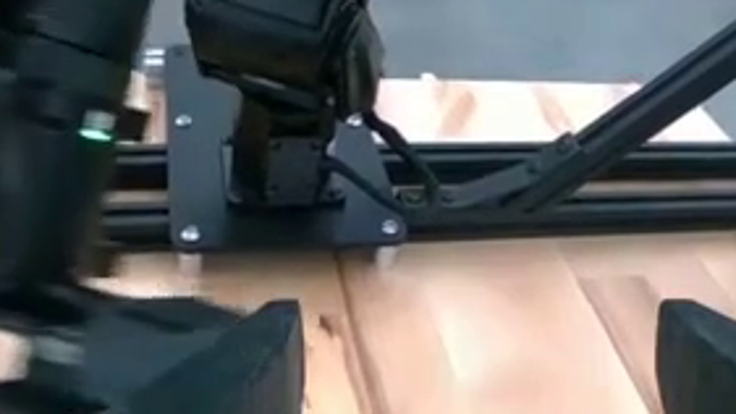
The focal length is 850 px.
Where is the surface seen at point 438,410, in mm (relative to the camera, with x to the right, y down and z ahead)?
(34, 96, 400)

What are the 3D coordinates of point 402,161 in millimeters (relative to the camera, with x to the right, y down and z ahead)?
(21, -28, 516)

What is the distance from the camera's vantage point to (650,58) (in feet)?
8.638

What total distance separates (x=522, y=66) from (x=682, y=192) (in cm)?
197.0

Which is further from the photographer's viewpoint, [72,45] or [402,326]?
[402,326]

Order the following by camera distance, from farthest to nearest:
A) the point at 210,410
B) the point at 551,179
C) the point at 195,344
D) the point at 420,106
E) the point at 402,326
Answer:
the point at 420,106 > the point at 551,179 > the point at 402,326 > the point at 195,344 > the point at 210,410

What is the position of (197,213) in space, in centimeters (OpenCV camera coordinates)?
(-8.9, 0.3, 45.2)

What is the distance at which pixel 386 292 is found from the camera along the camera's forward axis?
18.07 inches

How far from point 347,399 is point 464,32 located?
2291mm

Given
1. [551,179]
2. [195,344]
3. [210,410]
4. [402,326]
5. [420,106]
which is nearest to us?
[210,410]

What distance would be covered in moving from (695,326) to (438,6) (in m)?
2.707

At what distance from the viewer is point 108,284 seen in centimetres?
43.3

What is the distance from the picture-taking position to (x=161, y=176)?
19.30 inches

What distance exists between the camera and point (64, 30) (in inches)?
7.80

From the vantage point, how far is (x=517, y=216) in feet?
1.632

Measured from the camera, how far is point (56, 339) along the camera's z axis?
19.8 cm

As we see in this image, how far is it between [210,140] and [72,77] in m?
0.304

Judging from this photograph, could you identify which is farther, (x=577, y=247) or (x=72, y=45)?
(x=577, y=247)

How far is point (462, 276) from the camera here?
18.77 inches

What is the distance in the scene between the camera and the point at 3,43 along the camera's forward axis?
195 mm

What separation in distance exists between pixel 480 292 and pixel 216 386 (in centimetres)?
39.7

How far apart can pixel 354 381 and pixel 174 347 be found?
22.6cm
